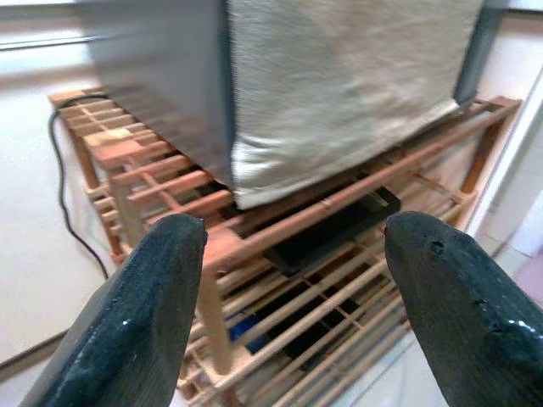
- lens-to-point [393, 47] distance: 31.0 centimetres
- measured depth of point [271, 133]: 27.1 centimetres
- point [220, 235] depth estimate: 28.9 centimetres
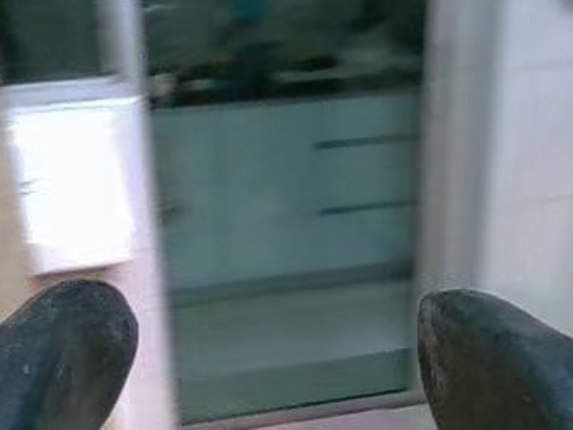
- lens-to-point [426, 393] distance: 10.2 centimetres
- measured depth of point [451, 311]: 9.6 centimetres
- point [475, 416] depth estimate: 8.4 centimetres
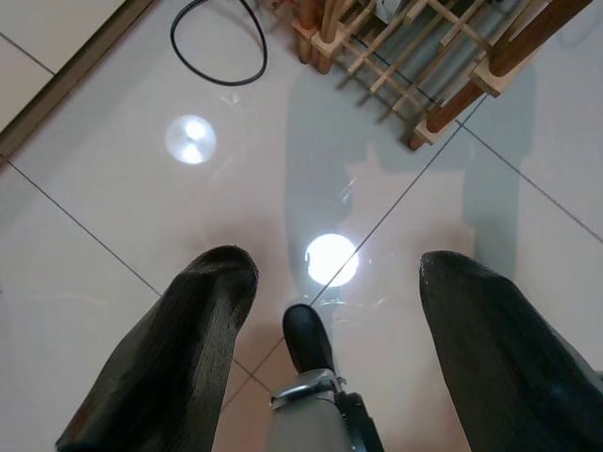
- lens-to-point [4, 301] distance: 69.0 centimetres
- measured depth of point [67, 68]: 59.7 centimetres
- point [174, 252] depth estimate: 68.6 centimetres
